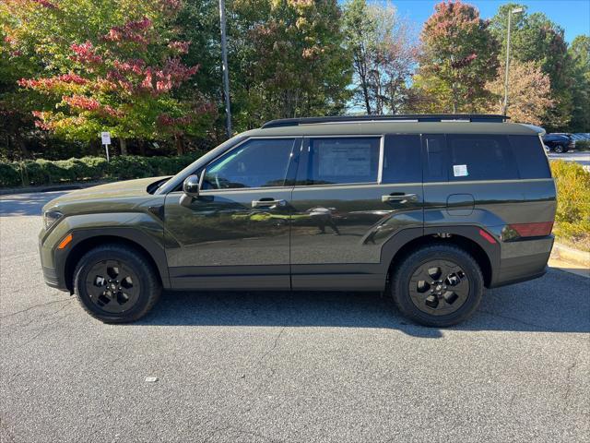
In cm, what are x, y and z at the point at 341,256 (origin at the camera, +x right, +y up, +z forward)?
(42, -31, 346)

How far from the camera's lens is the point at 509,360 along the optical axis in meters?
3.00

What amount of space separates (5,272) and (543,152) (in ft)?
21.3

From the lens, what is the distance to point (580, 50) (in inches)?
2613

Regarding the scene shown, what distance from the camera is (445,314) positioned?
11.5ft

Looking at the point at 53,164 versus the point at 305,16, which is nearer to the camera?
the point at 53,164

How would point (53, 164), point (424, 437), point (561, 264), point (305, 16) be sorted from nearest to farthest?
point (424, 437) → point (561, 264) → point (53, 164) → point (305, 16)

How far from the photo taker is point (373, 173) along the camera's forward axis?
3.43 metres

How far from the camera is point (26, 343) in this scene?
3.31 m

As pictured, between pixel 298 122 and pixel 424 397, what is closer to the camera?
pixel 424 397

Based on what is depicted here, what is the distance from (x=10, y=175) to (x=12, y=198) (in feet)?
11.0

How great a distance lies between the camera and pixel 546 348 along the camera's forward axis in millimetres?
3166

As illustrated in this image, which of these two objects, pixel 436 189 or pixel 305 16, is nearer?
pixel 436 189

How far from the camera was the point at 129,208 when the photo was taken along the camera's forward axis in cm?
348

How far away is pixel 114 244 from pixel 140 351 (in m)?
1.05

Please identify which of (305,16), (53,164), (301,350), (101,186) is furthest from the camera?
(305,16)

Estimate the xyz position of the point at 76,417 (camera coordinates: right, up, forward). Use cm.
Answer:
(-139, -125, 242)

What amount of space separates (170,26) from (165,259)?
20305mm

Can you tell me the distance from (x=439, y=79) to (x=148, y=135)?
24.7m

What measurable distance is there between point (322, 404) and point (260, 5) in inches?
948

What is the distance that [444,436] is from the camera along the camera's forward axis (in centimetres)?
224

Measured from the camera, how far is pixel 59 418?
94.9 inches

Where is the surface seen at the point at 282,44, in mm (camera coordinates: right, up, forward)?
(-691, 9803, 21094)
